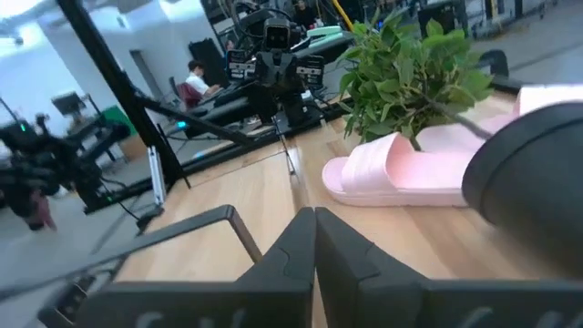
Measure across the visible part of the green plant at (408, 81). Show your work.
Physical span ≈ 21.3 cm
Edges: (344, 74), (490, 91)
Span in the image = √((490 − 344)² + (91 − 74)²) = 147 px
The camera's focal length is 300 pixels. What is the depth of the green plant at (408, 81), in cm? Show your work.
Distance from the camera = focal length × physical span ÷ span in the image = 300 × 21.3 ÷ 147 = 43.5 cm
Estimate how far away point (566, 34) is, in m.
3.008
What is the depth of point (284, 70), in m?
0.525
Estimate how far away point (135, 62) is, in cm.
479.6
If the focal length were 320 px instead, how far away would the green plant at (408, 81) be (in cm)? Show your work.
Distance from the camera = focal length × physical span ÷ span in the image = 320 × 21.3 ÷ 147 = 46.4 cm
